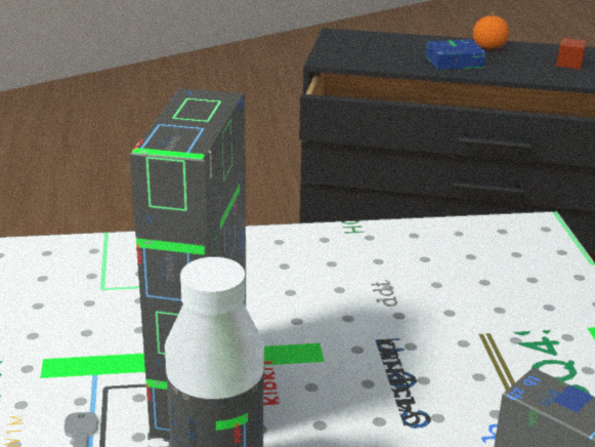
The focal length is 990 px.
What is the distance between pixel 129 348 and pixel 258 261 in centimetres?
13.5

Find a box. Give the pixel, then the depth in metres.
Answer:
(184, 214), 0.487 metres

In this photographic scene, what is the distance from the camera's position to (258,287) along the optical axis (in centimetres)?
70.2

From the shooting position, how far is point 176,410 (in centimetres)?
48.4

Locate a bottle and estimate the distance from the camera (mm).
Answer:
(215,394), 469 mm

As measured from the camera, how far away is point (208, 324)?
0.46 meters

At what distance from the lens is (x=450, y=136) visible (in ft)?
5.27

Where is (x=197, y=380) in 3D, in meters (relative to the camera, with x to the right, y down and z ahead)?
(-0.047, 0.074, 0.466)

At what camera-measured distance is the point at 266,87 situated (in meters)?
2.85

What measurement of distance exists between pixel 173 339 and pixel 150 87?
2435 millimetres

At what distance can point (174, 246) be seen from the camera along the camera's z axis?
497mm

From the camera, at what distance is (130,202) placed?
2238mm

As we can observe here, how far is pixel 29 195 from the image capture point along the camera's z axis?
2.26 metres

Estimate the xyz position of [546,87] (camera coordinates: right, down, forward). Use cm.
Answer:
(40.8, -22.3, 165.0)

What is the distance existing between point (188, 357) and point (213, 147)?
10.3 centimetres

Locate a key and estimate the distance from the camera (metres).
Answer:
[80,433], 0.561 metres

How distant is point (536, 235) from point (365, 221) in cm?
13.2
